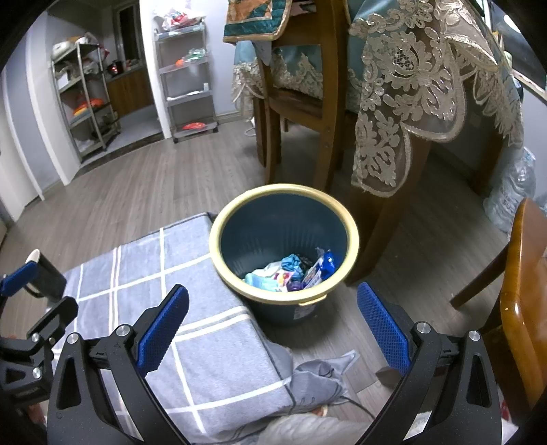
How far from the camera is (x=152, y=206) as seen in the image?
84.3 centimetres

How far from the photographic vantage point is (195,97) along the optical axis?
1.157m

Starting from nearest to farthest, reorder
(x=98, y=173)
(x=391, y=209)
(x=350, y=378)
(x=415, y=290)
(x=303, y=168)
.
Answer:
(x=391, y=209)
(x=350, y=378)
(x=415, y=290)
(x=303, y=168)
(x=98, y=173)

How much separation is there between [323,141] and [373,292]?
0.403 meters

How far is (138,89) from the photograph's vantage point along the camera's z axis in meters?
2.180

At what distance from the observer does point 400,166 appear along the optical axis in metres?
0.269

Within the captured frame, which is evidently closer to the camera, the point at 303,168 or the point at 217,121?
the point at 303,168

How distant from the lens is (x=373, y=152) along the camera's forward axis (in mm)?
305

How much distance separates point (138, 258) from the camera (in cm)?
36.6

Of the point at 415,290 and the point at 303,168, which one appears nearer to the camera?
the point at 415,290

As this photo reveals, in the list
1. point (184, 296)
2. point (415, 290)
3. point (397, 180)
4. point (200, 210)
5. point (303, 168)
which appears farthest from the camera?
point (303, 168)

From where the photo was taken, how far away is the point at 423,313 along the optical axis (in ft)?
1.531

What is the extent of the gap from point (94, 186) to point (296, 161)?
4.502 feet

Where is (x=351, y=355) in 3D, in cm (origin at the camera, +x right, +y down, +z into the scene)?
(18.6, 31.3, 41.3)

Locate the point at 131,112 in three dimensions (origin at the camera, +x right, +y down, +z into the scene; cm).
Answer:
(-224.3, -177.0, 237.5)

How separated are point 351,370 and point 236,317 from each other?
13.31 inches

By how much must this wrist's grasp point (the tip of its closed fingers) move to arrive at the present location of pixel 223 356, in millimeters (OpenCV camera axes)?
(-73, 146, 118)

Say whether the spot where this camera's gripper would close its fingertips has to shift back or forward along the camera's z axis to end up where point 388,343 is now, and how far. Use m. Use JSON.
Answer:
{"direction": "back", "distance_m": 0.059}

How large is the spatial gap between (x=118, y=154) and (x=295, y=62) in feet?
5.583

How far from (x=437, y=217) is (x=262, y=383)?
0.933 meters

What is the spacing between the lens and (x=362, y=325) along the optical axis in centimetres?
47.3

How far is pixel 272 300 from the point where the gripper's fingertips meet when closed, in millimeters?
159

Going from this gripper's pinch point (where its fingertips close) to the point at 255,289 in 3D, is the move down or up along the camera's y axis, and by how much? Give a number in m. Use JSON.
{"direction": "down", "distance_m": 0.054}

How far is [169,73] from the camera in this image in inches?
41.41

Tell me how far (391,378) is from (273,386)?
0.327 meters

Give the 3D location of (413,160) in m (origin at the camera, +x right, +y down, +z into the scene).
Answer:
(0.221, -0.104, 0.269)

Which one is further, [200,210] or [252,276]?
[200,210]
